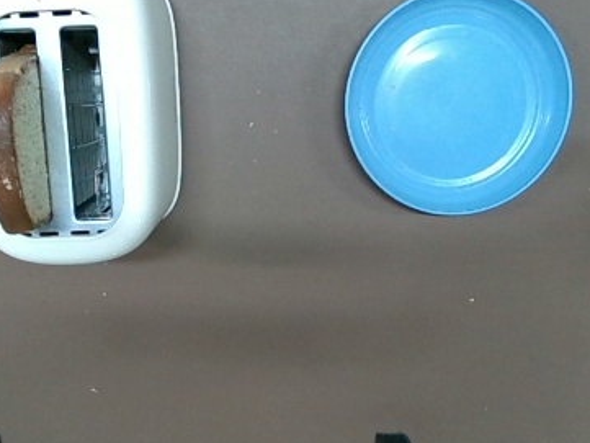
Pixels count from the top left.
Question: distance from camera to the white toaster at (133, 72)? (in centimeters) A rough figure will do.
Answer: About 42 cm.

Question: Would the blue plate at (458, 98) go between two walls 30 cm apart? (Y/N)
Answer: Y.

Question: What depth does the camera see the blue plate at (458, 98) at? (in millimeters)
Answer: About 565 mm.

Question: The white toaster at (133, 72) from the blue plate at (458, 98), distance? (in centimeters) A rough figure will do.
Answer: About 31 cm.

